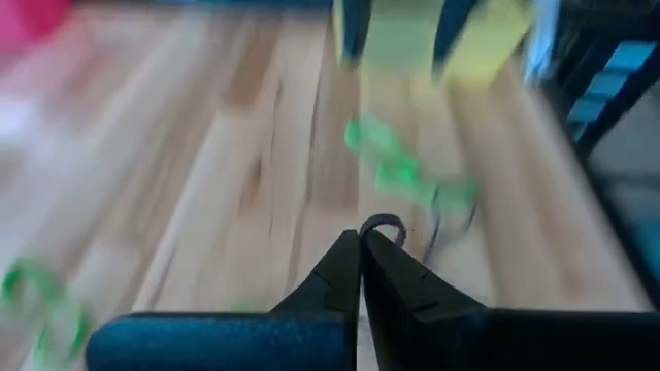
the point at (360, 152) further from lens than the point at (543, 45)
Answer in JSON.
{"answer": false}
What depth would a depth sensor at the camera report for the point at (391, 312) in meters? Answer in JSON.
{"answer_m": 0.070}
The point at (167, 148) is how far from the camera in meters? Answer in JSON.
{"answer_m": 0.277}
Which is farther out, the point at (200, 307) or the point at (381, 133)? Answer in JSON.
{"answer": "point at (381, 133)"}
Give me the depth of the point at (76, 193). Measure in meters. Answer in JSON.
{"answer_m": 0.246}
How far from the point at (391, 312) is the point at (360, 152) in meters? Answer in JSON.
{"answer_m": 0.220}
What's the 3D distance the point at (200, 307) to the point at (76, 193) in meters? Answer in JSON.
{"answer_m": 0.138}
